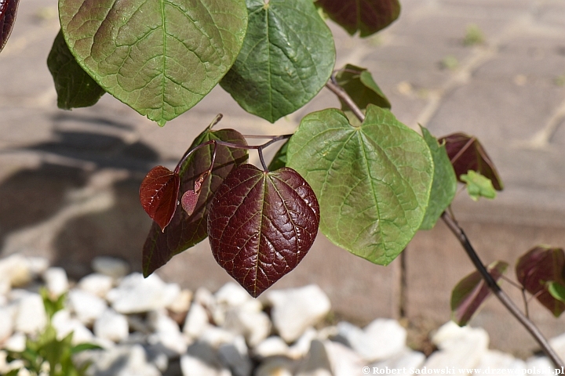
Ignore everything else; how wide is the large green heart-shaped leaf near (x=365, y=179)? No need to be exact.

0.08 m

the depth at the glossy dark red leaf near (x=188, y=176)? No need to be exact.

0.52 m

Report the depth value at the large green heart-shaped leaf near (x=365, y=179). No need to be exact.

0.50 m

